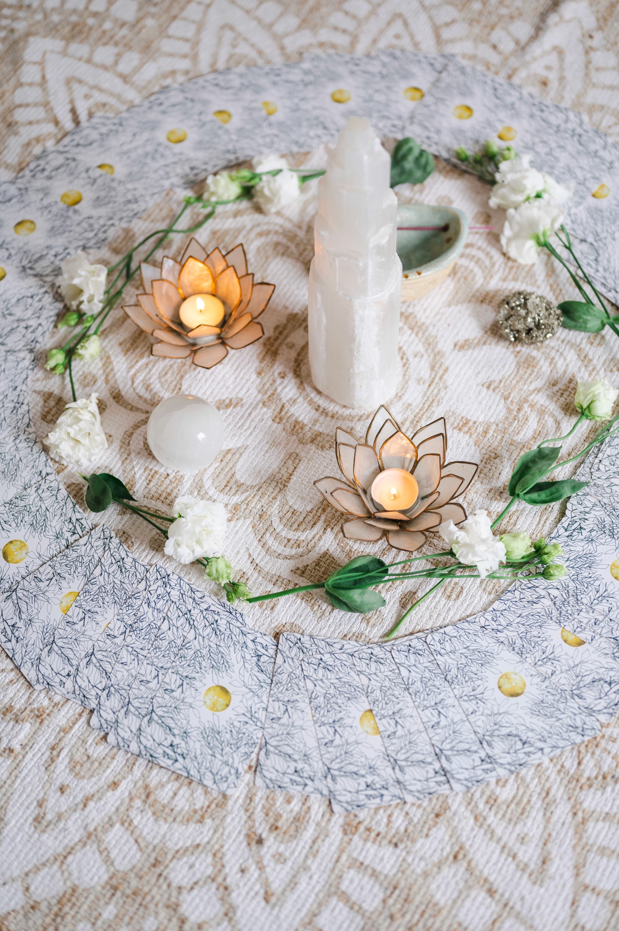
The picture puts the teal glazed dish at a depth of 88.0 cm.
From the look of it, the orange lotus candle holder seen at (199, 305) is 83.0 cm from the camera.
The lotus candle holder seen at (405, 461) lies at roughly 76.7 cm from the camera.
The segment joining the white lisianthus flower seen at (78, 435) and the teal glazed dish seen at (428, 245) has a length of 32.0 cm.
